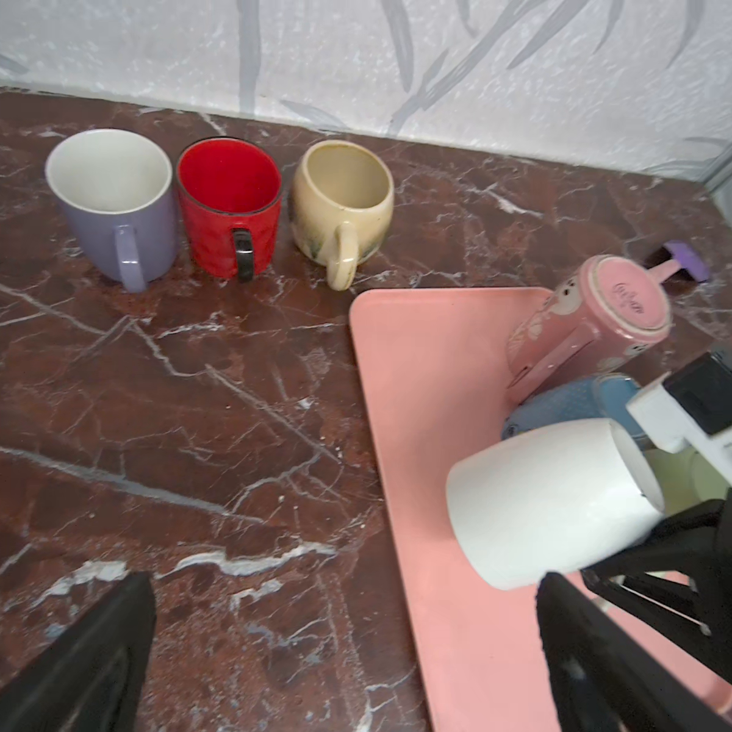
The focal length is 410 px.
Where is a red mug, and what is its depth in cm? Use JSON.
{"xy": [228, 176], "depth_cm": 38.5}
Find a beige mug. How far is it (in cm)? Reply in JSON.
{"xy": [342, 186], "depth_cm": 42.1}
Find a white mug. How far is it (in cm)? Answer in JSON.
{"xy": [554, 499], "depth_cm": 23.3}
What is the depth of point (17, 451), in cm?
29.7
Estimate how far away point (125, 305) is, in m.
0.365
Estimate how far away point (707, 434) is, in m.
0.193
